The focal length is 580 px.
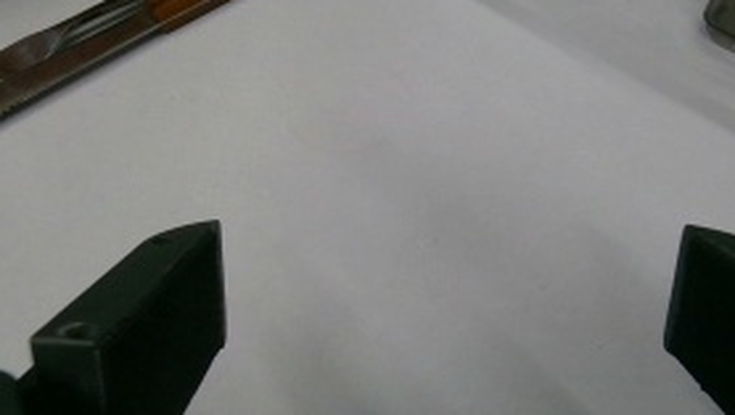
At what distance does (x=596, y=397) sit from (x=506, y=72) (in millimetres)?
103

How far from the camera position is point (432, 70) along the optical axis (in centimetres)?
18.5

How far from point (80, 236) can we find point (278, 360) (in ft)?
0.234

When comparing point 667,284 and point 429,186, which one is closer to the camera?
point 667,284

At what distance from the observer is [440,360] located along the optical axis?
128 mm

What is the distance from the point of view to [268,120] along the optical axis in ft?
0.591

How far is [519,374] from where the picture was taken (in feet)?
0.407

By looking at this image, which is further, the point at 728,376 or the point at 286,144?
the point at 286,144

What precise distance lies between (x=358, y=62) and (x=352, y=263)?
3.01 inches

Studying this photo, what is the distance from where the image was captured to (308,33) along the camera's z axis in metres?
0.204

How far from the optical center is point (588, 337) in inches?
5.00

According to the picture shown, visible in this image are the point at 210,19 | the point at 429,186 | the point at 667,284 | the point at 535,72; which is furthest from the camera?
the point at 210,19

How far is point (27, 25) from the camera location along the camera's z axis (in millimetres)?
228

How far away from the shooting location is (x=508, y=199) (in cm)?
15.2

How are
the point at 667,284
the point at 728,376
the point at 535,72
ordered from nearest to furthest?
the point at 728,376 → the point at 667,284 → the point at 535,72

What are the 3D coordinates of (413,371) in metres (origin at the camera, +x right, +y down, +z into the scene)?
(0.010, 0.037, 0.128)

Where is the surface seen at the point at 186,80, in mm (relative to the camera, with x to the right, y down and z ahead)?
(-61, -43, 196)

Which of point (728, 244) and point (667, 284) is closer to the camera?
point (728, 244)

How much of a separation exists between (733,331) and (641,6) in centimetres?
15.1

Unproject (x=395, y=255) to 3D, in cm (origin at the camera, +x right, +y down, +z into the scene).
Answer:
(0.7, 1.2, 14.6)

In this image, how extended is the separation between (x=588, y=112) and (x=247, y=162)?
10.2 centimetres

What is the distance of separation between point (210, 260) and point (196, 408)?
5.6 centimetres

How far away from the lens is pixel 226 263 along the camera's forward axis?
151mm
